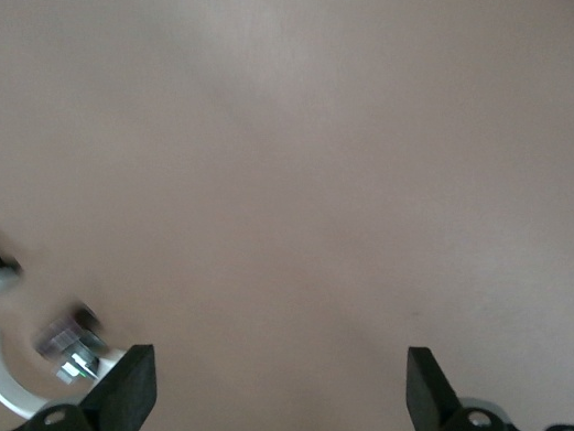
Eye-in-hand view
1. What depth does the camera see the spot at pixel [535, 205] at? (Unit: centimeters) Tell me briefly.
It's about 39.5cm away.
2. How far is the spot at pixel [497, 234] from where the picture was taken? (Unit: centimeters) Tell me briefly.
Around 40.5cm.
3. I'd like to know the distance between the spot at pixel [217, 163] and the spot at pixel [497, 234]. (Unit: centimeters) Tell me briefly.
Around 28.5cm, point to point.
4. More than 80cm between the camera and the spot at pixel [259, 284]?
no
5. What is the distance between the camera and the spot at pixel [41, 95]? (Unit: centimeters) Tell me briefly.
45.4cm or so.
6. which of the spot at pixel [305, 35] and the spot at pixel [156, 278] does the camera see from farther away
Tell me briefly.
The spot at pixel [156, 278], it's more distant.
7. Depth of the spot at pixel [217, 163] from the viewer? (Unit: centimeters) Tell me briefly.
Its depth is about 43.6cm.
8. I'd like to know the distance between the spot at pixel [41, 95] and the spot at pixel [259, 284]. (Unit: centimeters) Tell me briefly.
Around 30.2cm.
